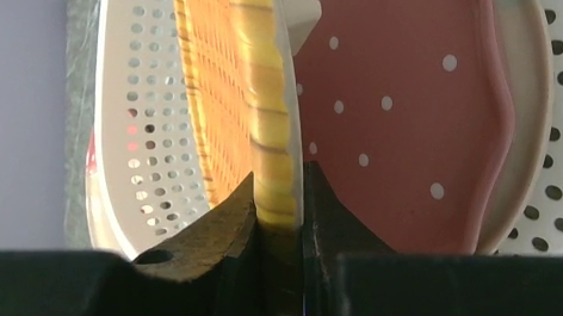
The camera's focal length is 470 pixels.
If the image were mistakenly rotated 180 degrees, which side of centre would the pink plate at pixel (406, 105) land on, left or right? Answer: left
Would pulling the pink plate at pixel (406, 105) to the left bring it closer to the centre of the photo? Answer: yes
